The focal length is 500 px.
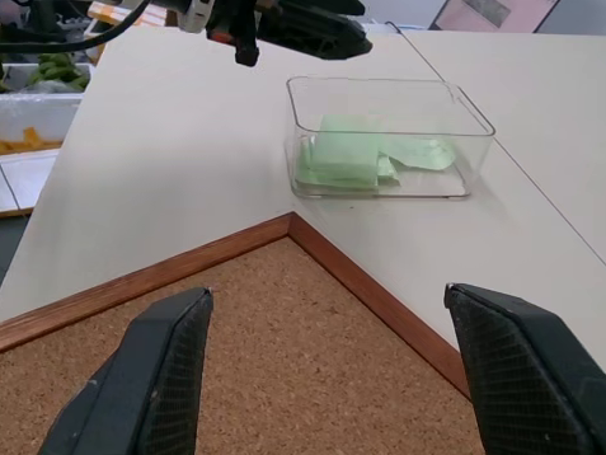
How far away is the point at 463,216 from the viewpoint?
372 millimetres

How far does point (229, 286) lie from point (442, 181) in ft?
0.68

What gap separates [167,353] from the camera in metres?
0.07

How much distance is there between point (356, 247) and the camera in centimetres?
32.7

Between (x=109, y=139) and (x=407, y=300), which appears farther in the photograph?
(x=109, y=139)

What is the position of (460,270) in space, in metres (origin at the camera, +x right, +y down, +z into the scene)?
(0.100, 0.028, 0.321)

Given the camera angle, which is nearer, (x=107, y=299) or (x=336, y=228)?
(x=107, y=299)

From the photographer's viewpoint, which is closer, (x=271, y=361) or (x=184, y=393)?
(x=184, y=393)

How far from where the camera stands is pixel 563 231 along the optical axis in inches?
14.51

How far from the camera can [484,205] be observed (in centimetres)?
38.8

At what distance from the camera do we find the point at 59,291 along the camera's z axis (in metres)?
0.27

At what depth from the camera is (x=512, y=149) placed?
1.521 ft

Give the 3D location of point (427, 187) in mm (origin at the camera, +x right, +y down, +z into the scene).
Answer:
(97, -31, 396)

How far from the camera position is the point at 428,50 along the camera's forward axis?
0.66 meters

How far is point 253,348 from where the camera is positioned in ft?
0.79

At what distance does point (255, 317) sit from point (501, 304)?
0.613ft

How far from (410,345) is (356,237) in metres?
0.10

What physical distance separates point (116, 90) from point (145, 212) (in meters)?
0.20

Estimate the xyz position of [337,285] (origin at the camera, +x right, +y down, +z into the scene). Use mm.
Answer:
(20, 33, 285)

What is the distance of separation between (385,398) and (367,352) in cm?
2.7

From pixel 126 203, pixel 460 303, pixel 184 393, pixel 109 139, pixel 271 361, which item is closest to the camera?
pixel 184 393

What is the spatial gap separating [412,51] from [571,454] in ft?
2.13

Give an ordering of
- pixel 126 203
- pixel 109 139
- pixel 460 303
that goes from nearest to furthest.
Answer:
pixel 460 303 → pixel 126 203 → pixel 109 139
